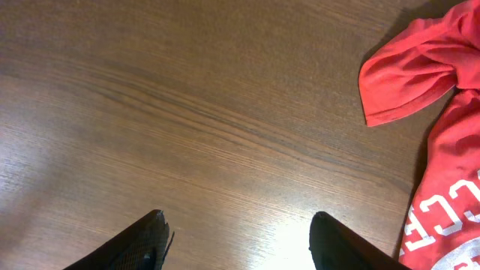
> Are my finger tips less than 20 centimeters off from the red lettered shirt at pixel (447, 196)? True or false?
false
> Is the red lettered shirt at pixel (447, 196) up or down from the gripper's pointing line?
down
